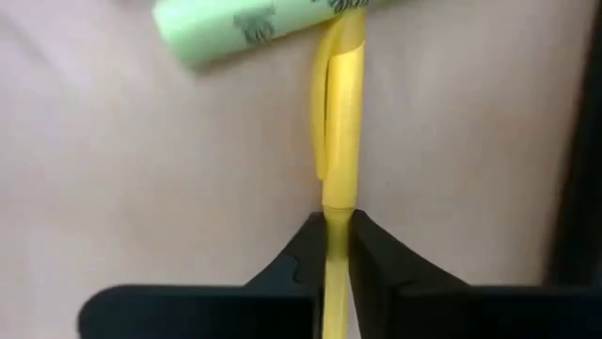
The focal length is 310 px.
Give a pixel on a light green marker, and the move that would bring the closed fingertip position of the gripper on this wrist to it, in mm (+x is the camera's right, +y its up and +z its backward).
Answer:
[246,27], offset (-27, 61, 20)

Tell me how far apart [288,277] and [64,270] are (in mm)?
90

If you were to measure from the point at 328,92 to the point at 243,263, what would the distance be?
66 millimetres

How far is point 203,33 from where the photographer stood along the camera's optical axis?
88 mm

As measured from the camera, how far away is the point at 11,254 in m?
0.101

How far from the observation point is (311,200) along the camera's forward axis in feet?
0.349

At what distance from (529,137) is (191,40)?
4.73 inches

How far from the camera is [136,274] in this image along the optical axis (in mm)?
105

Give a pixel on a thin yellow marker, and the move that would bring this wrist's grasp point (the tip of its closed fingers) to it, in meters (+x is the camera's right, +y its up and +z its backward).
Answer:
(343, 123), offset (0.003, 0.033, 0.012)

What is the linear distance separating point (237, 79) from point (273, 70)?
0.040 feet

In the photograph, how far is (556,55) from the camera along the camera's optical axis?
10.6cm

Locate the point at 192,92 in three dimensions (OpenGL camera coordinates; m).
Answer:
(-0.036, 0.025, -0.099)

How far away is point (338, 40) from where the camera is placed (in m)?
0.095

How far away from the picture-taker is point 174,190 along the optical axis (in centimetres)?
10.2

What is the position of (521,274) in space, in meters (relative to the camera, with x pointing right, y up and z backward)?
(0.085, -0.040, -0.116)

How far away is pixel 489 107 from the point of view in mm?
107

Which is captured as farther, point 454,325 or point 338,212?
point 338,212

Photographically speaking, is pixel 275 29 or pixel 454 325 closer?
pixel 454 325
